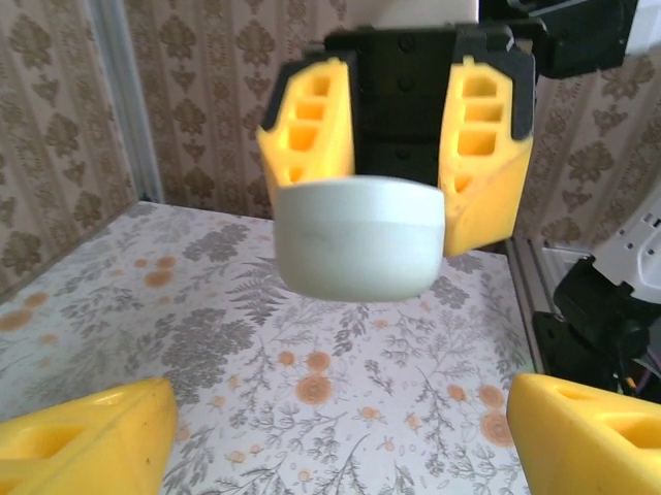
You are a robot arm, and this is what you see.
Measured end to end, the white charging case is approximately 3.7 cm.
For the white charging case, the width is 2.5 cm.
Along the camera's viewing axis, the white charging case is 7.8 cm out.
